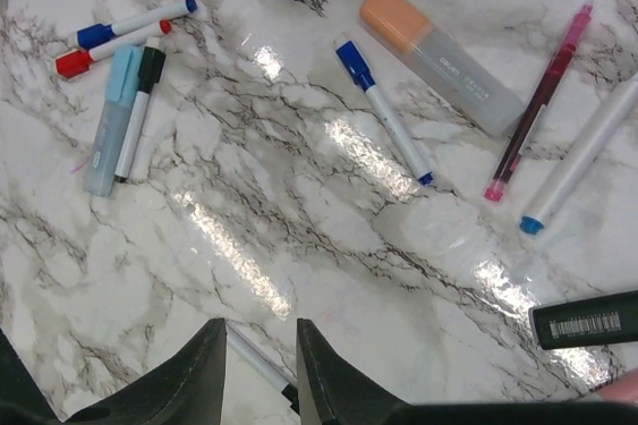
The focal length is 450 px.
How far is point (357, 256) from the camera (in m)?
0.294
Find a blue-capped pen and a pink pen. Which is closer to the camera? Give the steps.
Blue-capped pen: pixel (349, 56), depth ≈ 28.2 cm
Pink pen: pixel (555, 70), depth ≈ 24.8 cm
Comparison: 24.8 < 28.2
Closer: pink pen
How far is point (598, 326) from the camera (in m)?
0.237
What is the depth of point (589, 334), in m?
0.239
